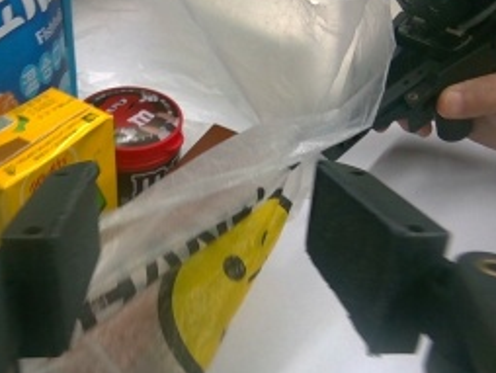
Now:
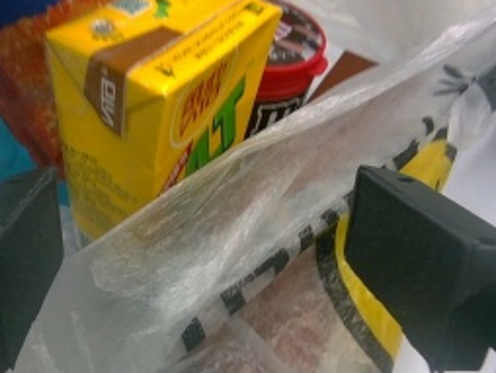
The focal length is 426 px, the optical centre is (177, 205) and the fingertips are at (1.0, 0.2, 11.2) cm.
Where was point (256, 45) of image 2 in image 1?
[97, 141]
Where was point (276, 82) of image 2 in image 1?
[138, 158]
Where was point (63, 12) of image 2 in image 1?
out of view
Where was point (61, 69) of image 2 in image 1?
out of view
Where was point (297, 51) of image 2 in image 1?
[155, 134]
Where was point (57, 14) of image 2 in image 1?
out of view
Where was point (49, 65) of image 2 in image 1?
out of view
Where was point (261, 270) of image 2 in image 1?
[112, 299]
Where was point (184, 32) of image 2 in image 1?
[31, 141]
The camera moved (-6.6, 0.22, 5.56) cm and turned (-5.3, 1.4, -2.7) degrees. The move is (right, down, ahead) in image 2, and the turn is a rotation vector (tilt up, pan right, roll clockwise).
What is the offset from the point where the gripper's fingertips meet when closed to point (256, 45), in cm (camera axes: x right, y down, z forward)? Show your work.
In image 1: (97, 141)
Lens distortion: small
Without the rotation = (97, 141) rotated by (5.3, -1.4, 2.7) degrees = (89, 96)
Parallax in x = 89 - 256 = -167 px
Pixels from centre = 89 - 177 = -88 px
Depth = (focal length × move right - pixels from centre × move ahead) / parallax = (426 × (-6.6) - (-88) × 5.56) / (-167) = (-2811.6 - (-489.28)) / (-167) = -2322.32 / (-167) = 13.9 cm
Right of the camera = (x - centre x) × depth / focal length = (256 - 177) × 13.9 / 426 = 2.6 cm
Down from the camera = (y - centre y) × depth / focal length = (45 - 205) × 13.9 / 426 = -5.2 cm
From the fingertips = (right, down, depth) - fingertips = (2.6, -5.2, 13.9) - (1.0, 0.2, 11.2) = (1.6, -5.4, 2.7) cm
Would the fingertips close on that exact spot? no
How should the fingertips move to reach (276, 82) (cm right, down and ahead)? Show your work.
In image 1: (138, 158)
Lens distortion: small
Without the rotation = (138, 158) rotated by (5.3, -1.4, 2.7) degrees = (130, 115)
Parallax in x = 130 - 276 = -146 px
Pixels from centre = 130 - 177 = -47 px
Depth = (focal length × move right - pixels from centre × move ahead) / parallax = (426 × (-6.6) - (-47) × 5.56) / (-146) = (-2811.6 - (-261.32)) / (-146) = -2550.28 / (-146) = 17.5 cm
Right of the camera = (x - centre x) × depth / focal length = (276 - 177) × 17.5 / 426 = 4.1 cm
Down from the camera = (y - centre y) × depth / focal length = (82 - 205) × 17.5 / 426 = -5.1 cm
From the fingertips = (right, down, depth) - fingertips = (4.1, -5.1, 17.5) - (1.0, 0.2, 11.2) = (3.1, -5.3, 6.3) cm
Would the fingertips close on that exact spot? no
